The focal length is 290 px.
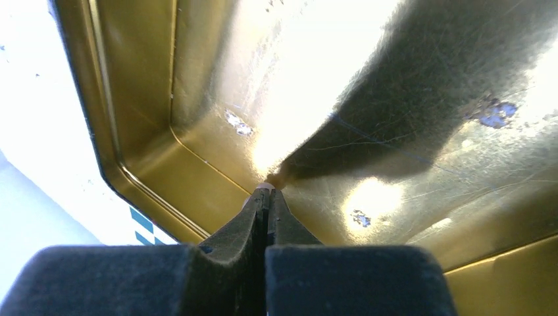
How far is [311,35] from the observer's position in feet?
0.328

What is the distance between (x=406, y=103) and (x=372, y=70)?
0.054 feet

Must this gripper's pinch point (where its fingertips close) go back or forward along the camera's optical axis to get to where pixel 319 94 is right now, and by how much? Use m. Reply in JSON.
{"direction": "back", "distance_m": 0.036}

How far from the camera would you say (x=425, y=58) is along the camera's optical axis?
0.087 meters

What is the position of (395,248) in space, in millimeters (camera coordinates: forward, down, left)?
(34, 11, -14)

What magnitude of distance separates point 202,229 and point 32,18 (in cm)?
18.8

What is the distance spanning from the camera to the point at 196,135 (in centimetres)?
17.1

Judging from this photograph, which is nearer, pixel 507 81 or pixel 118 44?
pixel 507 81

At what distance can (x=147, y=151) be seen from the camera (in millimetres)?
162

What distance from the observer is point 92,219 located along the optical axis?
505 mm

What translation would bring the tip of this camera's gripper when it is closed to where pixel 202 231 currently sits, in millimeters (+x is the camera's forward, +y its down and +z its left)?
(9, 21, 38)

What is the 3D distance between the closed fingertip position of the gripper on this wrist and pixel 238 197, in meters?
0.035

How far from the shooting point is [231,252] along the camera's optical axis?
70 mm

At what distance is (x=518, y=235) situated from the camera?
0.348ft

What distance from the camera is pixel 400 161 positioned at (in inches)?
4.45

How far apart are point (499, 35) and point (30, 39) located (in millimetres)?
289

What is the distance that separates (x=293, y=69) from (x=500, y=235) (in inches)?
4.06

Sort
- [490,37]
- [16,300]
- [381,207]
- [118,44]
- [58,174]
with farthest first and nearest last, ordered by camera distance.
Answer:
[58,174], [381,207], [118,44], [490,37], [16,300]

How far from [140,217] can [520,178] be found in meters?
0.359

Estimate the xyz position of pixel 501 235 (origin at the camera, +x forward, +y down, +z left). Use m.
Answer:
(0.110, 0.029, -0.086)

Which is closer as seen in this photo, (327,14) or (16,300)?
(16,300)

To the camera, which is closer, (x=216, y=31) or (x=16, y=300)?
(x=16, y=300)

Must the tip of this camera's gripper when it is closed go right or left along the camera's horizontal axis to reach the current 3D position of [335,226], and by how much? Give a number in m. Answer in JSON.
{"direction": "right", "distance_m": 0.036}

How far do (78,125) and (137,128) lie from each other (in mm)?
170

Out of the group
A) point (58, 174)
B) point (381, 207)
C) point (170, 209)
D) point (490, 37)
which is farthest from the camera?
point (58, 174)

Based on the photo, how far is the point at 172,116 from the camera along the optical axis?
0.170m

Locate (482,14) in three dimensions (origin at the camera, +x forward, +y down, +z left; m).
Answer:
(0.074, -0.038, -0.053)
